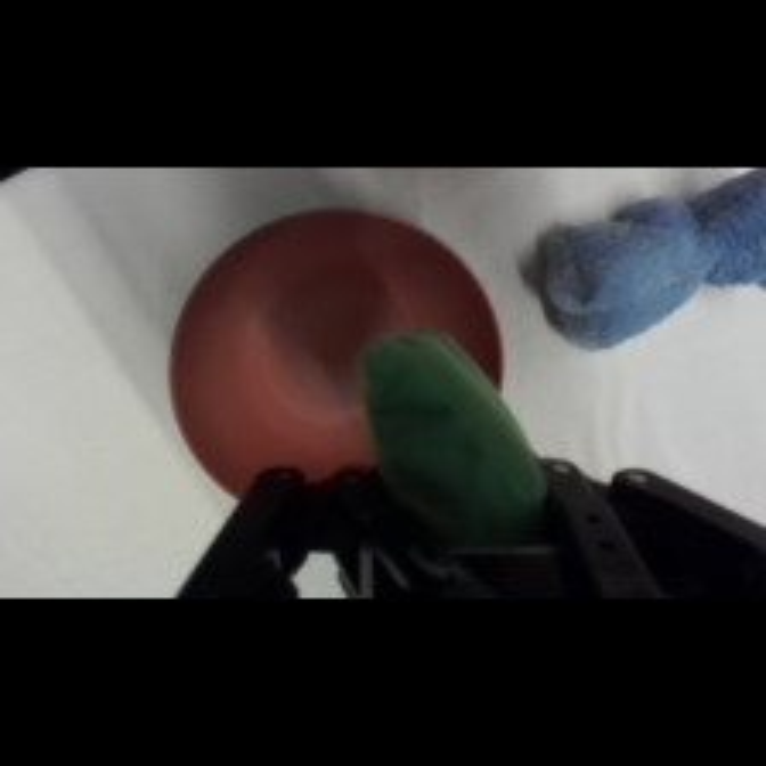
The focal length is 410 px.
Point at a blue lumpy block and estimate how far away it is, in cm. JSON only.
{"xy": [641, 275], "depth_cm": 23.1}
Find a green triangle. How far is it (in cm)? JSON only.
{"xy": [453, 436], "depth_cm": 11.4}
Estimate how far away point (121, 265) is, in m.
0.242
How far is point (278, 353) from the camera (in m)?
0.268
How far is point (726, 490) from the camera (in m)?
0.364
